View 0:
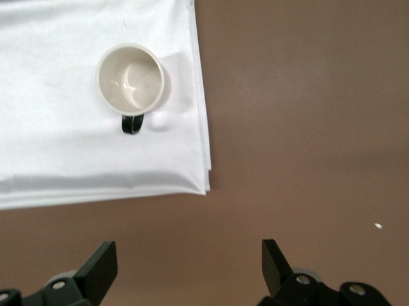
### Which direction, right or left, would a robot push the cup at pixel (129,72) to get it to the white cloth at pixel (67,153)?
left

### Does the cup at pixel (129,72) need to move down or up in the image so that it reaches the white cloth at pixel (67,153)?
down

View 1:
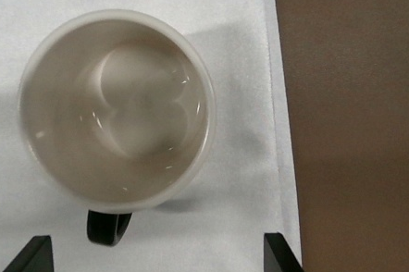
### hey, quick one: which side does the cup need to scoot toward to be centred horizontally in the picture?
right

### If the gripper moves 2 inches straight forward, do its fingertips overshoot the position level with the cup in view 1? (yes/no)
No.

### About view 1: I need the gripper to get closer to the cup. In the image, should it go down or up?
up

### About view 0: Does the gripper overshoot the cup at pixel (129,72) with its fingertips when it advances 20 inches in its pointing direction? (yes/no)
Yes.

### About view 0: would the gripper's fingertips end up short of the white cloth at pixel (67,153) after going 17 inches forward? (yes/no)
No.

